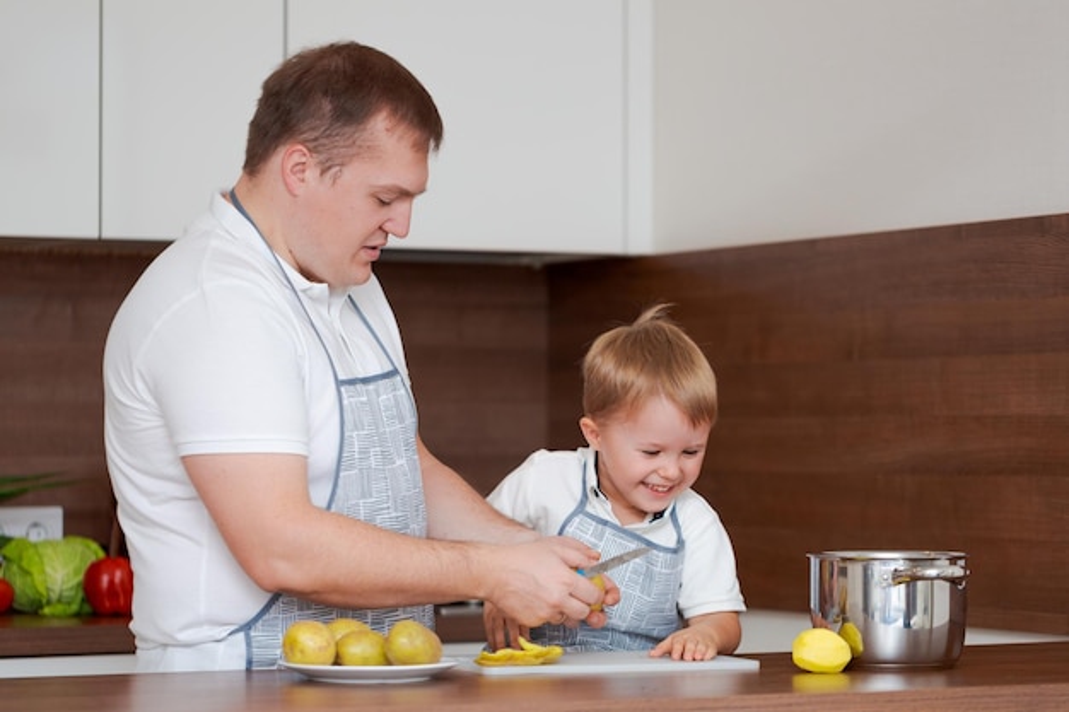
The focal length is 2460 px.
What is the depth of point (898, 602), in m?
2.985
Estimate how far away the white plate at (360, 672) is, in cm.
273.1
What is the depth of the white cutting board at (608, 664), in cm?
293.8
